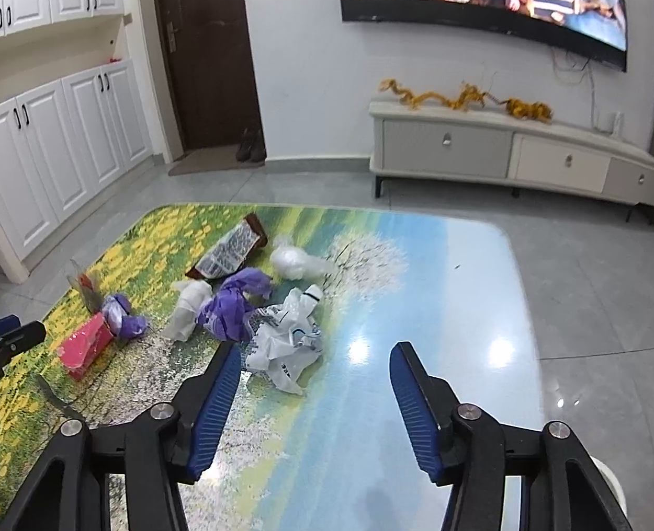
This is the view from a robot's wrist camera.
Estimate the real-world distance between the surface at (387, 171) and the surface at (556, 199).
38.6 in.
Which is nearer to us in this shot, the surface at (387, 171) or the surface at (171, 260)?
The surface at (171, 260).
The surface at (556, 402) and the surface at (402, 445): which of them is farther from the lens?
The surface at (556, 402).
